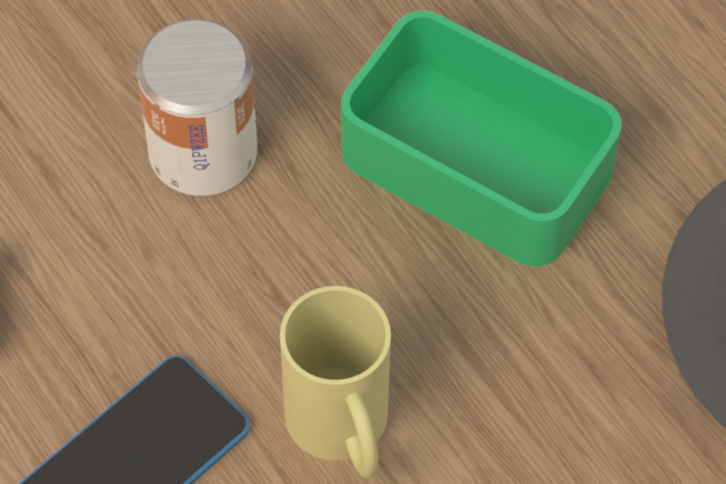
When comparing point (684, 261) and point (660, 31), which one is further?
point (660, 31)

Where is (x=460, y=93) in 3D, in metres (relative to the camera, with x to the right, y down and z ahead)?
(0.068, -0.103, 1.598)

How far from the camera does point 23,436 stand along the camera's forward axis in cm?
147.1

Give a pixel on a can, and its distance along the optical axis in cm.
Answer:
[198, 107], 146.5 cm

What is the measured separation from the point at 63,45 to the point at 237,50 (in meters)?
0.186

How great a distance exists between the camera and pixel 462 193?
1.507 meters

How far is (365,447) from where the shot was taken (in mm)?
1380

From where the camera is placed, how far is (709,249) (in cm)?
152.7

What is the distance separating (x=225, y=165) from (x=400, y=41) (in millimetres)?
149

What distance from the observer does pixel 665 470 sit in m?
1.463

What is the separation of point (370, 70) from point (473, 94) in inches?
3.63

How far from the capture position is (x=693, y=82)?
1608mm

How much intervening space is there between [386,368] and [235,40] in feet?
0.805

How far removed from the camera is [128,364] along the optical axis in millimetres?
1497

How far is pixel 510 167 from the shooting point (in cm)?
156.9

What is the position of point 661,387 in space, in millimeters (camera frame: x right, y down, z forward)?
(193, 94, 1492)
